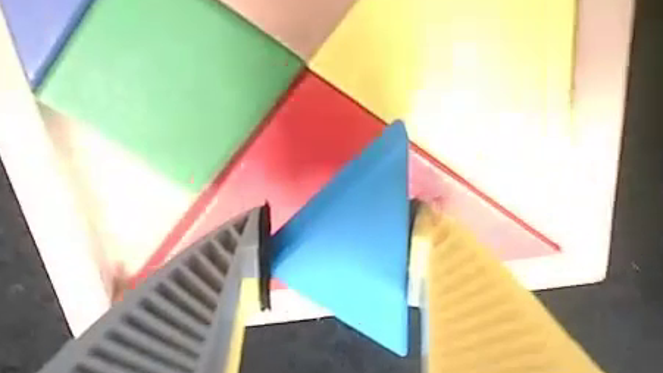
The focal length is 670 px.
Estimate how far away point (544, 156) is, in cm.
13.9
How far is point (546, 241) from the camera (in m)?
0.147
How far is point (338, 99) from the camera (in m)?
0.132
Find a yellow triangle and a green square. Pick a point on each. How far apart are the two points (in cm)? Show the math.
Yellow triangle: pixel (454, 47), depth ≈ 12.8 cm
Green square: pixel (169, 74), depth ≈ 12.9 cm
Offset in the image plane ≈ 5.5 cm
Depth offset = 12.9 − 12.8 = 0.1 cm
Straight-line distance = √(offset in the image plane² + depth offset²) = √(5.5² + 0.1²) = 5.5 cm
